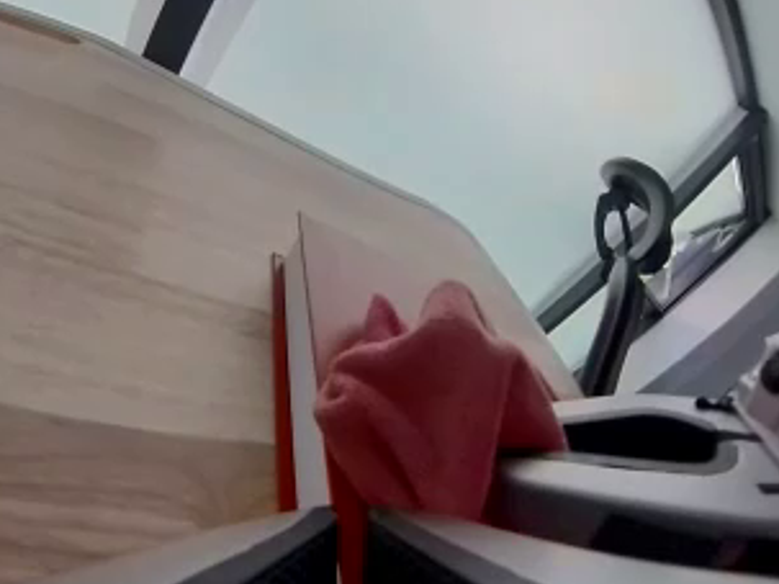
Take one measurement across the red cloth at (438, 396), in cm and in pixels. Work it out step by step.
Real size ≈ 6.2 cm
Edges: (346, 475), (503, 342)
Size in pixels = √((503 - 346)² + (475 - 342)²) = 206 px
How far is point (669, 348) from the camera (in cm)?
178.4
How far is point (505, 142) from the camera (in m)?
0.995
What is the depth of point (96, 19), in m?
0.563
